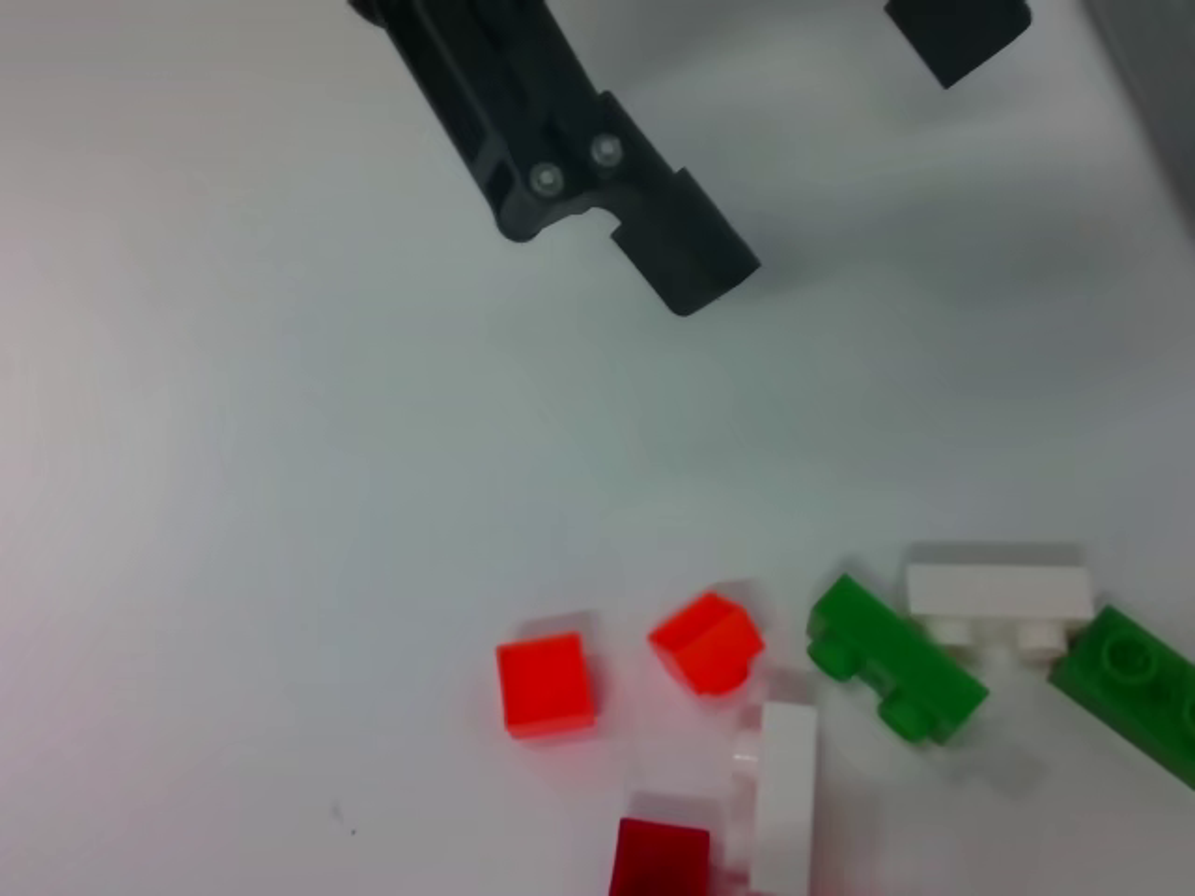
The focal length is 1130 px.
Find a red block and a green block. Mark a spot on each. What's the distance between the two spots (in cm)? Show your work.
Red block: pixel (661, 859), depth ≈ 18.8 cm
Green block: pixel (927, 691), depth ≈ 19.4 cm
Difference in the image plane ≈ 5.3 cm
Depth difference = 19.4 - 18.8 = 0.6 cm
Total distance = √(difference in the image plane² + depth difference²) = √(5.3² + 0.6²) = 5.3 cm
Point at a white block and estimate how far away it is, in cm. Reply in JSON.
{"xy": [781, 850], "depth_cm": 18.4}
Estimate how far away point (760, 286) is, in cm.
24.6
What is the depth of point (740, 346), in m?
0.24
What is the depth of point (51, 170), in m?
0.27
